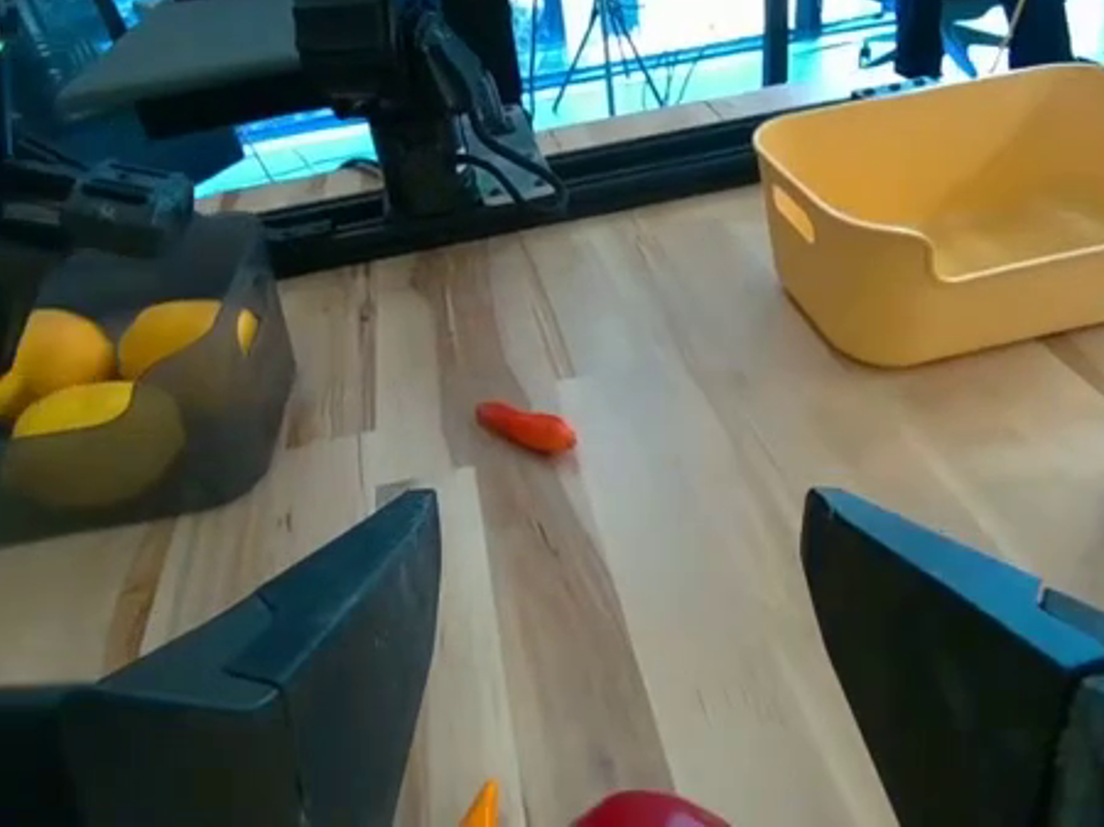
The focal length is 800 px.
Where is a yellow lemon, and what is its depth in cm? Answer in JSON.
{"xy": [96, 435], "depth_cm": 31.0}
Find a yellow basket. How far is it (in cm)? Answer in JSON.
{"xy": [992, 222], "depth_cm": 45.0}
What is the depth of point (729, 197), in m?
0.532
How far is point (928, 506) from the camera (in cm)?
29.7
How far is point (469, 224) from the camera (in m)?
0.523
